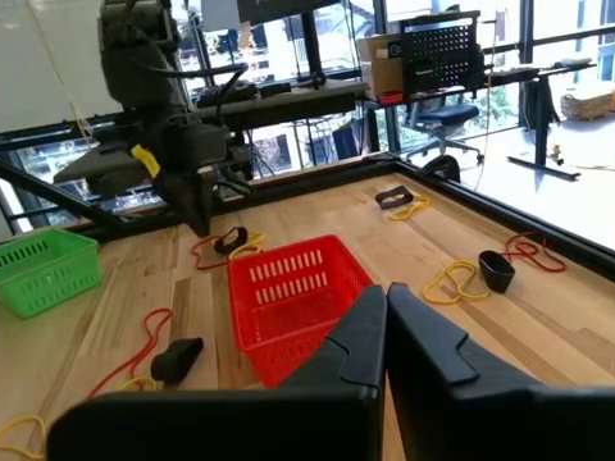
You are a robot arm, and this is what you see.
Operator: Which is farther away in this picture, the point at [130, 297] or the point at [479, 123]? Tell me briefly.
Robot: The point at [479, 123] is farther.
Operator: What's the distance to the point at [71, 359] from the camera position? [metres] Tell me briefly.
Robot: 0.42m.
Operator: What is the depth value of the point at [478, 150]? [metres] Tell me briefly.
Robot: About 3.55m.
Operator: Find the depth of the point at [9, 65]. [metres] Tell me briefly.
Robot: The depth is 3.00m.
Operator: distance from camera to the point at [336, 128]? [metres] Tell me briefly.
Robot: Around 3.46m.
Operator: Can you tell how far the point at [460, 261] is from the camera? [metres] Tell me briefly.
Robot: The depth is 0.44m.
